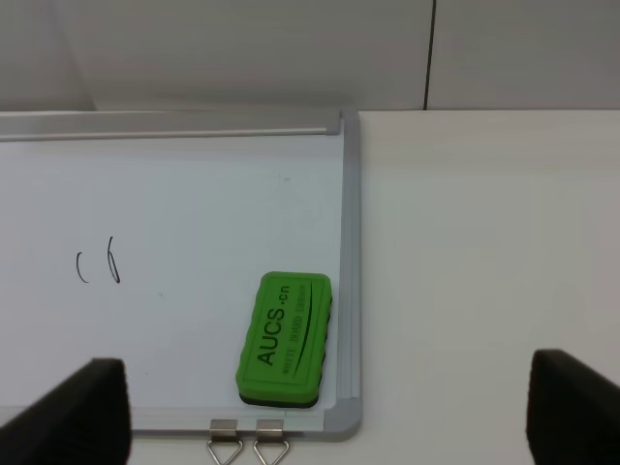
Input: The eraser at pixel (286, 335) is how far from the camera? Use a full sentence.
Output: Measured from the camera, the eraser at pixel (286, 335) is 0.424m away.
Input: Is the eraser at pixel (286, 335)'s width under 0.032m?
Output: no
